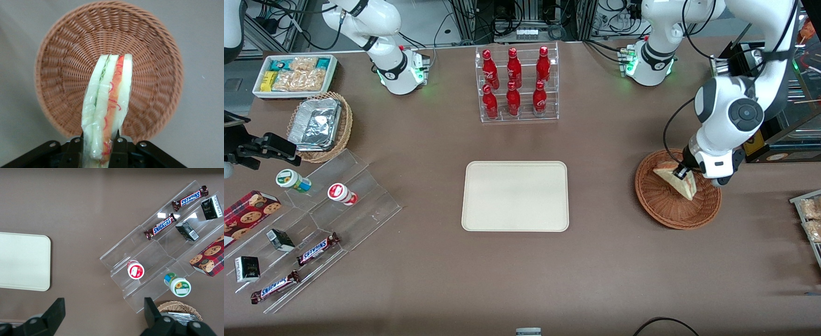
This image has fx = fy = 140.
From the viewpoint, the basket at pixel <66, 70> is farther than point <52, 37> by approximately 4.6 centimetres.
Of point <19, 21> and the sandwich at pixel <109, 101>, the one in front from the camera's view is the sandwich at pixel <109, 101>.
The depth at point <11, 143> is 36.0 centimetres.
Measured from the camera, point <100, 128> is 12.9 centimetres away.
The depth at point <216, 105> is 30.8 centimetres.
